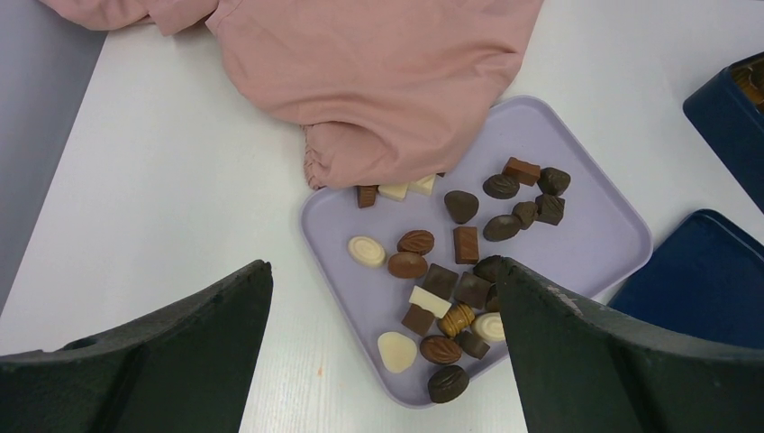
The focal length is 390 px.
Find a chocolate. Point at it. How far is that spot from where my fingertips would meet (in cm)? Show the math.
Where the fingertips would meet: at (383, 266), depth ≈ 14.9 cm
Chocolate: at (462, 203), depth ≈ 37.5 cm
Ahead = object depth - fingertip depth = 37.5 - 14.9 = 22.6 cm
Right of the fingertips ≈ 7.3 cm
Down from the fingertips ≈ -3.2 cm
Total distance = sqrt(ahead^2 + right^2 + down^2) = sqrt(22.6^2 + 7.3^2 + (-3.2)^2) = 24.0 cm
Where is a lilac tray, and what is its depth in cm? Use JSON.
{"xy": [585, 253], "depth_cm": 38.7}
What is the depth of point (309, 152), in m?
0.377
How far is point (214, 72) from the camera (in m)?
0.440
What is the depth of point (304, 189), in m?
0.396
